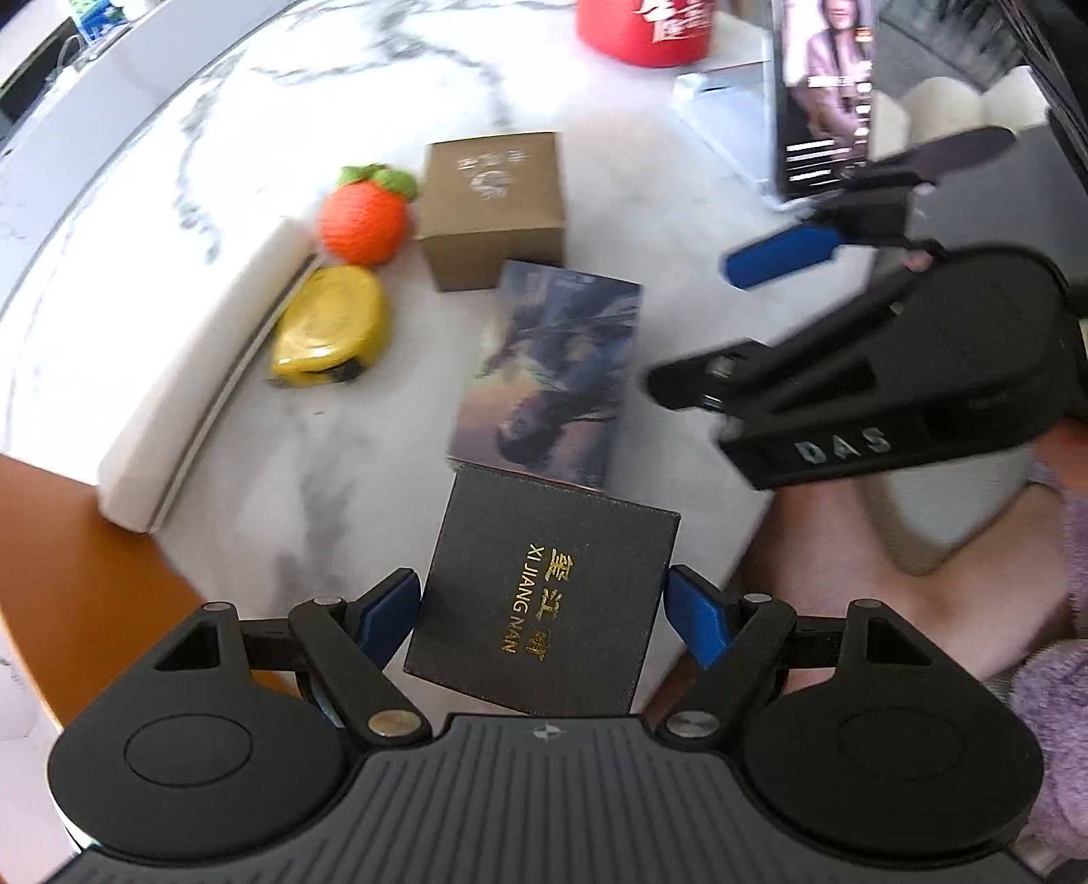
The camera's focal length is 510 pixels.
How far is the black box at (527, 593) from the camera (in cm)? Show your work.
Real span: about 6.7 cm
Opposite edges: (429, 568), (652, 627)
Span in pixels = sqrt((652 - 429)^2 + (627 - 568)^2) = 231 px
Depth = focal length * real span / span in pixels = 510 * 6.7 / 231 = 14.8 cm
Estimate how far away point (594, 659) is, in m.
0.134
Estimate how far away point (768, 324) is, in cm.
19.8
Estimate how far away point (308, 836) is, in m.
0.037
